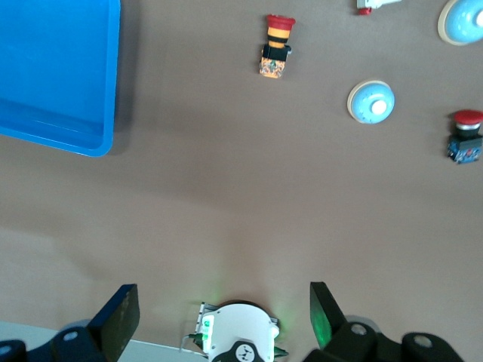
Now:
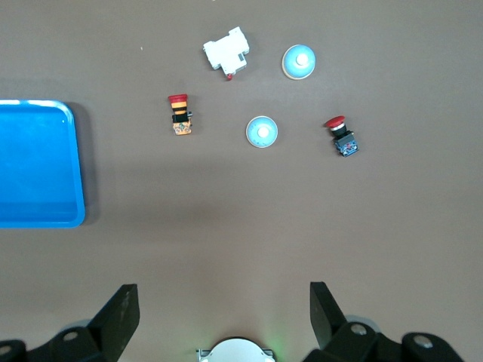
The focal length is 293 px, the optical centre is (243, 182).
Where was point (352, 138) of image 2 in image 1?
[478, 144]
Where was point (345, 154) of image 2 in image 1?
[459, 160]
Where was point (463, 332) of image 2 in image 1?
[464, 345]
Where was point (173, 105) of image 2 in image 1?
[270, 30]
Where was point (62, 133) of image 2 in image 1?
[96, 24]
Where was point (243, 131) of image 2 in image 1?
[345, 94]
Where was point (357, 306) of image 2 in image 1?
[379, 304]
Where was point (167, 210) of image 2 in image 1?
[215, 163]
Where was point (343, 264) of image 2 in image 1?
[386, 266]
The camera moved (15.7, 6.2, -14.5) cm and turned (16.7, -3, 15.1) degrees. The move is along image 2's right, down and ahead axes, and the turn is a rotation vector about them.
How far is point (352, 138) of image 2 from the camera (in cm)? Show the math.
In image 1: (478, 144)
Lens distortion: small
Corrected for the turn = (478, 144) rotated by (-16.7, 3, -15.1) degrees = (490, 166)
Shift in x = 490 - 352 = 138 px
Pixels from centre = 490 - 243 = 247 px
Depth = (focal length · move right - pixels from centre · move ahead) / shift = (293 · 15.7 - 247 · (-14.5)) / 138 = (4600.1 - (-3581.5)) / 138 = 8181.6 / 138 = 59.3 cm
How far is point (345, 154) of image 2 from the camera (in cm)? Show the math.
In image 1: (459, 160)
Lens distortion: small
Corrected for the turn = (459, 160) rotated by (-16.7, 3, -15.1) degrees = (479, 186)
Shift in x = 479 - 345 = 134 px
Pixels from centre = 479 - 243 = 236 px
Depth = (focal length · move right - pixels from centre · move ahead) / shift = (293 · 15.7 - 236 · (-14.5)) / 134 = (4600.1 - (-3422)) / 134 = 8022.1 / 134 = 59.9 cm
